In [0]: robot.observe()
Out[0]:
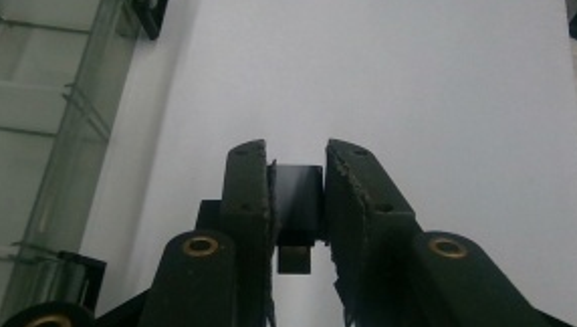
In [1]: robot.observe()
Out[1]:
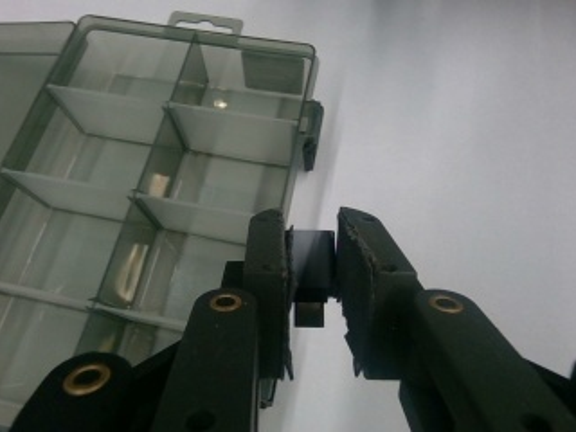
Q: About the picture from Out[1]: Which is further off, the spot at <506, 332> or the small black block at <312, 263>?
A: The spot at <506, 332>
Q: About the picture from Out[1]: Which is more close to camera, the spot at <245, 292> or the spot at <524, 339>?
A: The spot at <245, 292>
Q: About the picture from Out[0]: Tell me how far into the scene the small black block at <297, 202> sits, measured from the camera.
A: 9.2 centimetres
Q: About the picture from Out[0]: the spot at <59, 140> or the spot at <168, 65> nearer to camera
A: The spot at <59, 140>
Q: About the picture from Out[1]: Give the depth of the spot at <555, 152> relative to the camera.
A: 22.6 centimetres
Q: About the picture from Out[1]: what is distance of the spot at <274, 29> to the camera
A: 26.0 centimetres
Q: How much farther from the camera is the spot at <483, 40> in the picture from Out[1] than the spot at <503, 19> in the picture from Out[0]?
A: 5.6 centimetres
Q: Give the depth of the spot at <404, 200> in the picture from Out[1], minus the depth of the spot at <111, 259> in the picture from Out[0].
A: 5.8 centimetres
